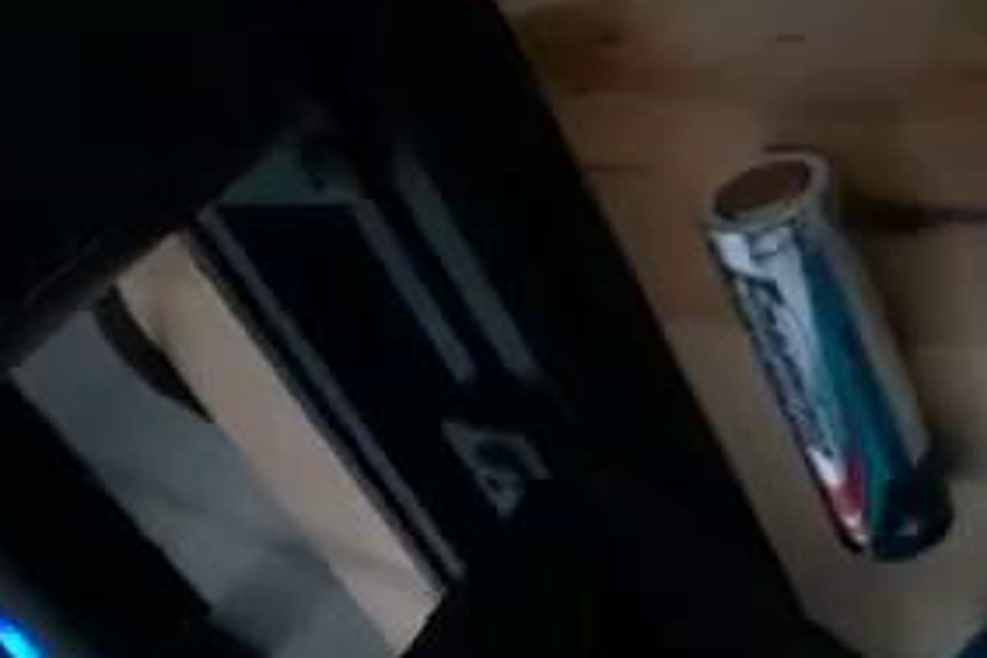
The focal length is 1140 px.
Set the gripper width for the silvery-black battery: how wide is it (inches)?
0.5 inches
